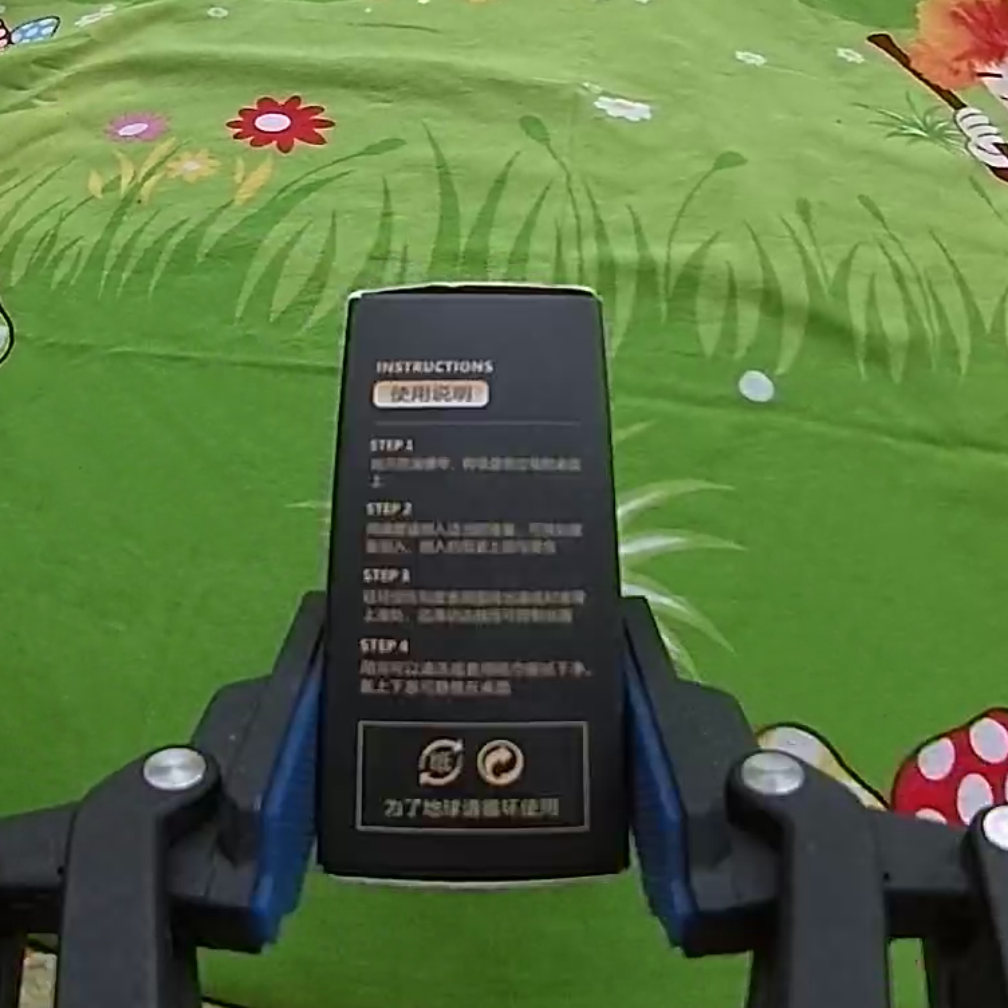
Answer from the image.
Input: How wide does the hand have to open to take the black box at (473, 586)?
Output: 3.7 cm
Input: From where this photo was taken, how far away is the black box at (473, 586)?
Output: 10.1 cm
